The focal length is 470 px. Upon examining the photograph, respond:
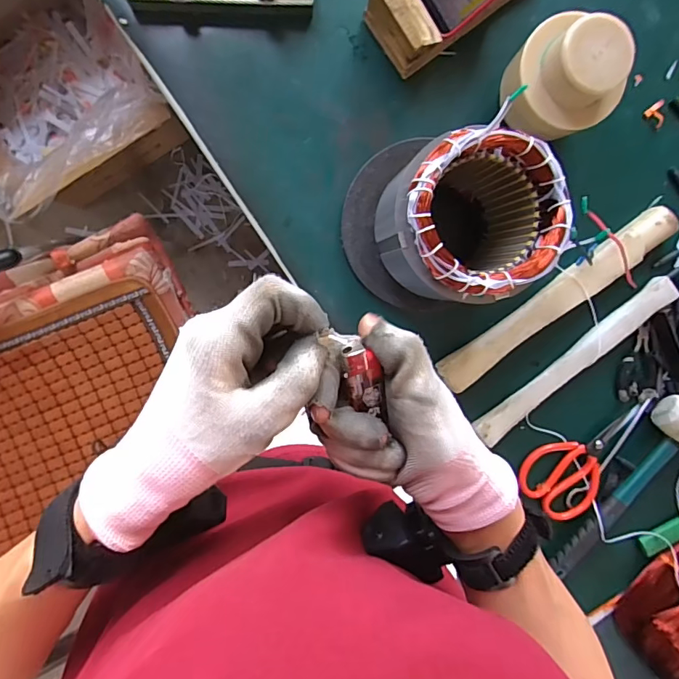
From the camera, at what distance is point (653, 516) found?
0.63 m

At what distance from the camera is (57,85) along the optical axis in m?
0.98

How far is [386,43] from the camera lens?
51.3 cm

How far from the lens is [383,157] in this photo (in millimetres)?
534

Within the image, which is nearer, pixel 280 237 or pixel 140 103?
pixel 280 237

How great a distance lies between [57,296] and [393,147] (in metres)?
0.54

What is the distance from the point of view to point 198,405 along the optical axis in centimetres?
21.6

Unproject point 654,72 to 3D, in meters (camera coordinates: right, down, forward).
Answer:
(0.373, -0.316, 0.555)

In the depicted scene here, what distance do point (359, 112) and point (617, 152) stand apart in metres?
0.32

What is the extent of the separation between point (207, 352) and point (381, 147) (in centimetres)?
41.6

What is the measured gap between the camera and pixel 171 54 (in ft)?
1.69

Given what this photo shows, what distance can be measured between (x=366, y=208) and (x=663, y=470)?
1.641ft

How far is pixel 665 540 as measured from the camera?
61.8 centimetres

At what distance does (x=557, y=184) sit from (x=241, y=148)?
33.8 cm

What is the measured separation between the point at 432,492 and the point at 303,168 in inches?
15.90

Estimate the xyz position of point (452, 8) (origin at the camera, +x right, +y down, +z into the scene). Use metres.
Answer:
(0.120, -0.351, 0.494)

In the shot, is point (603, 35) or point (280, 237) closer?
point (603, 35)

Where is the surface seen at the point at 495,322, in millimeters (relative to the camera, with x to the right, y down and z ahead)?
(187, -21, 569)

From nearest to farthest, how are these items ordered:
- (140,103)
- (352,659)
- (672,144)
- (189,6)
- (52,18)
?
(352,659) → (189,6) → (672,144) → (140,103) → (52,18)

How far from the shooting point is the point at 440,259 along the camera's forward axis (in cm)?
40.0

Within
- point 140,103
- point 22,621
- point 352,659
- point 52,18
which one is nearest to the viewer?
point 352,659

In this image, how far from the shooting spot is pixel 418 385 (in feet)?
0.80
